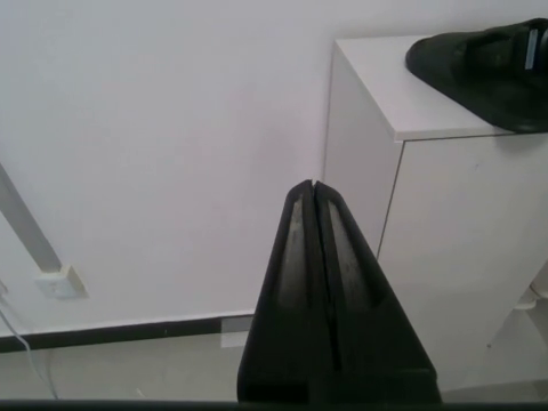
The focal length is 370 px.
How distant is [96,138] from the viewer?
63.9 cm

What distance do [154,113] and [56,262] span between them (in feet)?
1.414

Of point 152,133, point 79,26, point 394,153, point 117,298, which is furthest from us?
point 117,298

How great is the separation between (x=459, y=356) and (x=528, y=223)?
0.362m

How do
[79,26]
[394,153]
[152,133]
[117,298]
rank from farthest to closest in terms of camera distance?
[117,298], [152,133], [79,26], [394,153]

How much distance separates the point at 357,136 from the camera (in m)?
0.469

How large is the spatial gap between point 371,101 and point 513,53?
0.154 meters

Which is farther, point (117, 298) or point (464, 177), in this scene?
point (117, 298)

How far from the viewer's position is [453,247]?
0.454m

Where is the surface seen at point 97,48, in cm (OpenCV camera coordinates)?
(-25.5, -22.7, 54.9)

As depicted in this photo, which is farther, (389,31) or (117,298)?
(117,298)

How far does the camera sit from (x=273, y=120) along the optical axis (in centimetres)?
64.1

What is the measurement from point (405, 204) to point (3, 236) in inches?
30.67

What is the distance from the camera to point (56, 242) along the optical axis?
0.781 metres

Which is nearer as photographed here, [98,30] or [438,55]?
[438,55]

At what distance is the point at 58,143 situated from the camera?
0.638m

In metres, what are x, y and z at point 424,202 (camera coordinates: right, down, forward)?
(0.160, -0.003, 0.394)

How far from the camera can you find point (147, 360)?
39.06 inches

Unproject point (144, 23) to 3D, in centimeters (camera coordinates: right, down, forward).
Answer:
(-18.2, -25.7, 53.4)

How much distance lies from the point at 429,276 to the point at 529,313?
0.600 m

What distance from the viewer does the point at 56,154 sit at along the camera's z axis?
653mm

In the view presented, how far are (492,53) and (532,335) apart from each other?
75.6 centimetres

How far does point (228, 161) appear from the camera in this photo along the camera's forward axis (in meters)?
0.687
